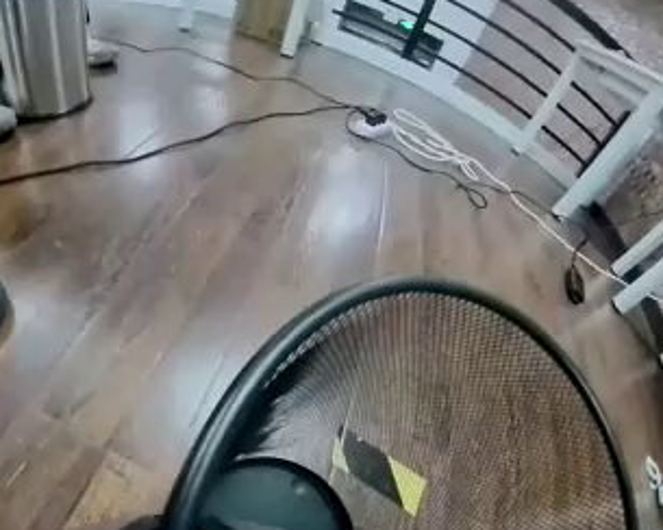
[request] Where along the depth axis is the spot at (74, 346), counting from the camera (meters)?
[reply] Approximately 0.29 m.
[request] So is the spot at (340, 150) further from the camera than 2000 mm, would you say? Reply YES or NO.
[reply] NO.
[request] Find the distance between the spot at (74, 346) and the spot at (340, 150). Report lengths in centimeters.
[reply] Approximately 74 cm.
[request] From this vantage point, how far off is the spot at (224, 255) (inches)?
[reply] Approximately 19 in.
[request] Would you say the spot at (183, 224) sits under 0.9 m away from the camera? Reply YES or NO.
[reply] YES.
